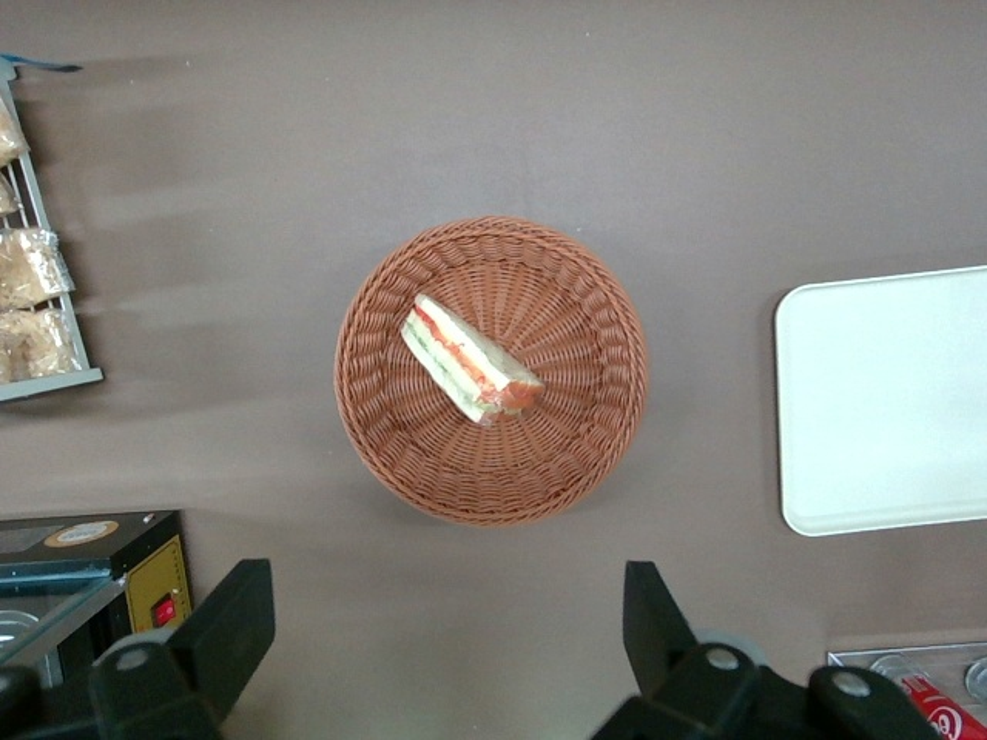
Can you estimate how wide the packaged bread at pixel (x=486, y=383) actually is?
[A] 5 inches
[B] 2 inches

B

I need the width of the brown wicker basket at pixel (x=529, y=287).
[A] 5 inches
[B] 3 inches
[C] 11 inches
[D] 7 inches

C

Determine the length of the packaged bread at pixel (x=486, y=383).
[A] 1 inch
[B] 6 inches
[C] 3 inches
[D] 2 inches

B

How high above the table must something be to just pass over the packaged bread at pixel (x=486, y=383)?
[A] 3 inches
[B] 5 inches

B

